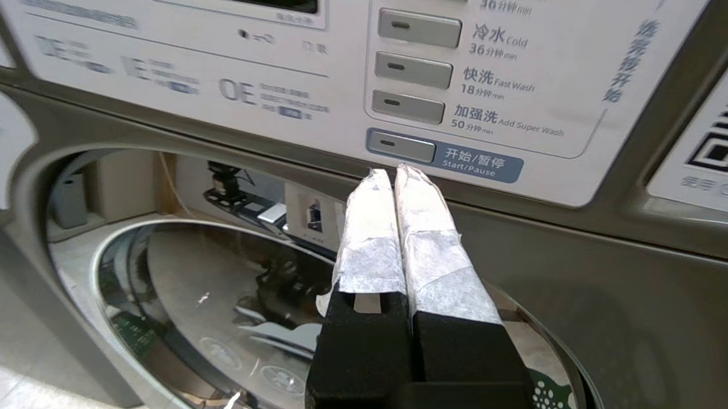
point [258, 126] observed depth - 195 millimeters.
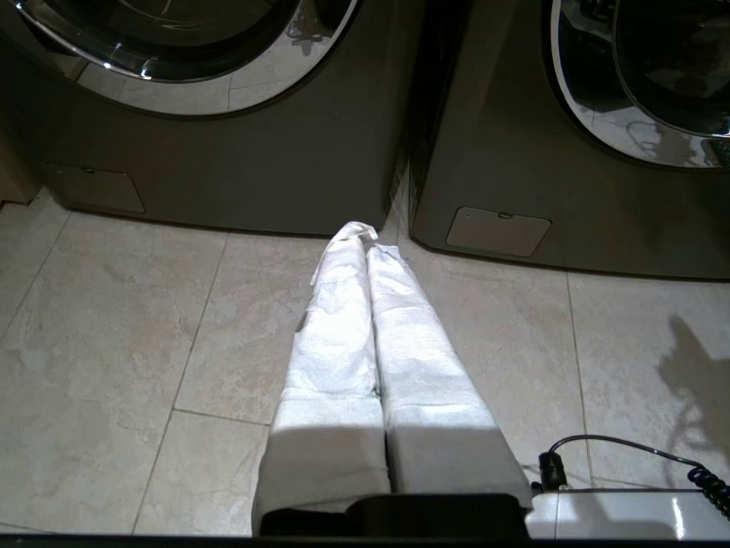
point [553, 342] observed depth - 929 millimeters.
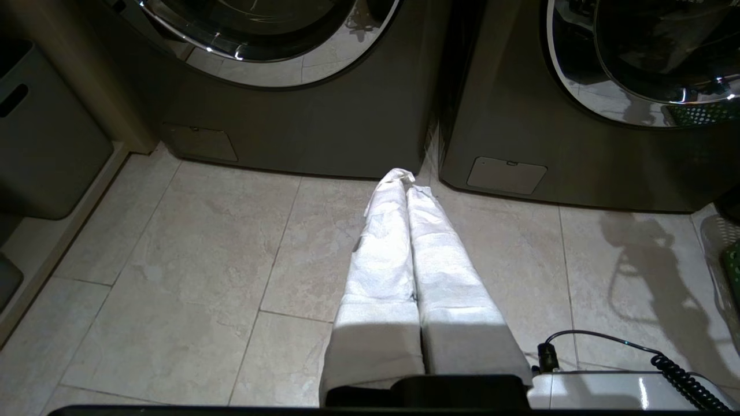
point [703, 154] observed depth - 760 millimeters.
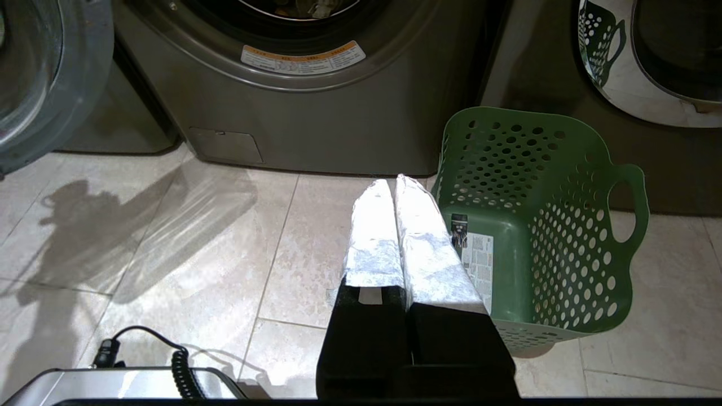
point [177, 179] observed depth - 990 millimeters.
